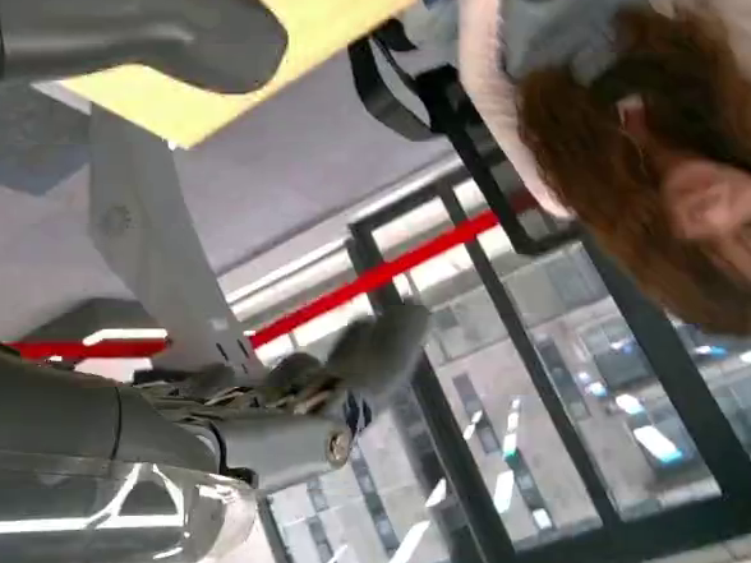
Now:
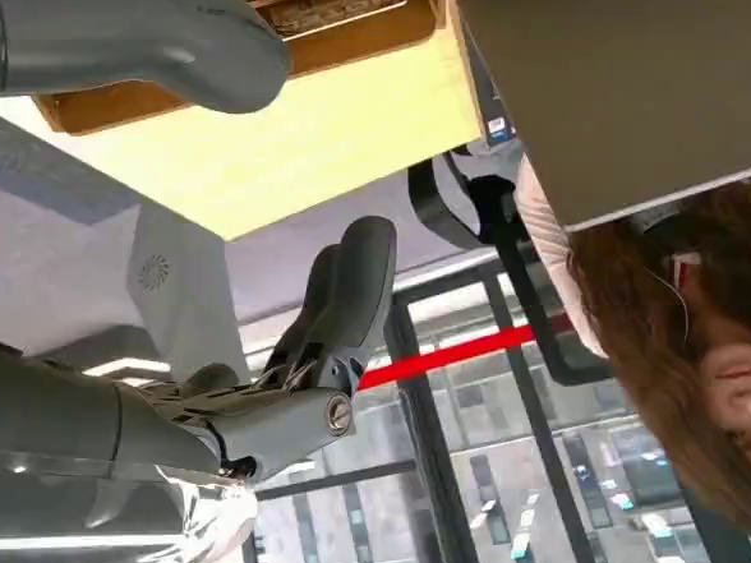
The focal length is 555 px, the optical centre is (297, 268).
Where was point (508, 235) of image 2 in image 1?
[458, 123]
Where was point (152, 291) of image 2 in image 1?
[116, 237]
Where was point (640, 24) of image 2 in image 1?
out of view
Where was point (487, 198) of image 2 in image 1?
[434, 97]
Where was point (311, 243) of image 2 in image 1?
[269, 187]
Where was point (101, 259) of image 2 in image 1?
[59, 231]
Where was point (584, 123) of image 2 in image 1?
out of view
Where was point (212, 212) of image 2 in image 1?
[164, 114]
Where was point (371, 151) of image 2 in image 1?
[313, 26]
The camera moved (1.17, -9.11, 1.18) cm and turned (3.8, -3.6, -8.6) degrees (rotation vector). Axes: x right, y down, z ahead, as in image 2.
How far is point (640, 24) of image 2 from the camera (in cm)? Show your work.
Same point in image 1: out of view, so can't triangulate
Depth ≈ 32.1 cm
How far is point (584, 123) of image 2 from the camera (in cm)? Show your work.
Same point in image 1: out of view, so can't triangulate
Depth ≈ 29.9 cm
